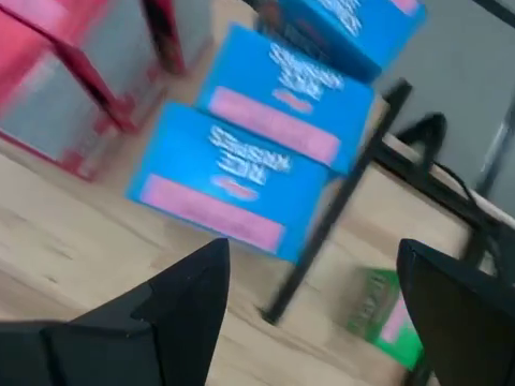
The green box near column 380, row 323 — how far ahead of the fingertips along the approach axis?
14.9 centimetres more.

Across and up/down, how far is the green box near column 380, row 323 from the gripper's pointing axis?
Shift 7.3 centimetres to the right and 15.6 centimetres down.

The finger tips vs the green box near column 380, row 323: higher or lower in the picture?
In the picture, the finger tips appear higher than the green box near column 380, row 323.

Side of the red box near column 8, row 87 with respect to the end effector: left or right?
Pretty sure it's left.

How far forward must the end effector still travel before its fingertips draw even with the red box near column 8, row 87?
Roughly 3.9 centimetres ahead of the tips.

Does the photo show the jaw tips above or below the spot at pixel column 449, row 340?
In the photo, the jaw tips are above the spot at pixel column 449, row 340.

